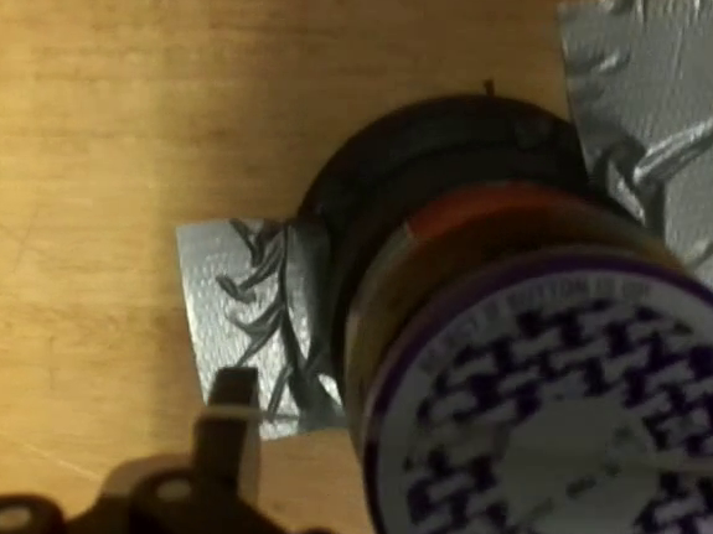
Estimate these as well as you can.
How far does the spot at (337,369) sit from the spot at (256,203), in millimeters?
54
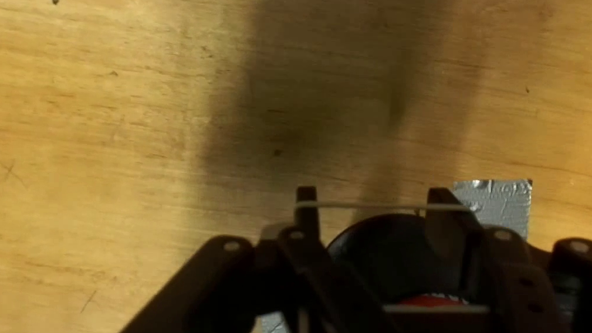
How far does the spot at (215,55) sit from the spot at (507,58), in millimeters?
165
